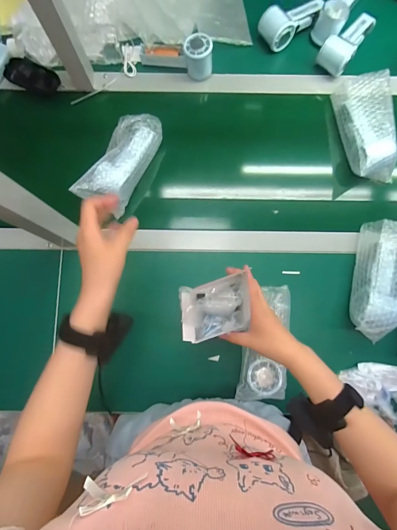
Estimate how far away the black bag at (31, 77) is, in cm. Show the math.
Edge pixels: (6, 64), (57, 89)
Real size ≈ 11.9 cm
Apparent size = sqrt((57 - 6)^2 + (89 - 64)^2) = 57 px
Focal length ≈ 280 px
Depth = focal length * real size / apparent size = 280 * 11.9 / 57 = 58.5 cm
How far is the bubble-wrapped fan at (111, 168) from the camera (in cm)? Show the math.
Edge pixels: (146, 114), (100, 194)
Real size ≈ 17.6 cm
Apparent size = sqrt((146 - 100)^2 + (194 - 114)^2) = 92 px
Depth = focal length * real size / apparent size = 280 * 17.6 / 92 = 53.6 cm
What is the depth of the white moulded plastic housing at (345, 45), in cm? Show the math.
Edge pixels: (364, 12), (325, 70)
Real size ≈ 14.4 cm
Apparent size = sqrt((364 - 325)^2 + (70 - 12)^2) = 70 px
Depth = focal length * real size / apparent size = 280 * 14.4 / 70 = 57.6 cm
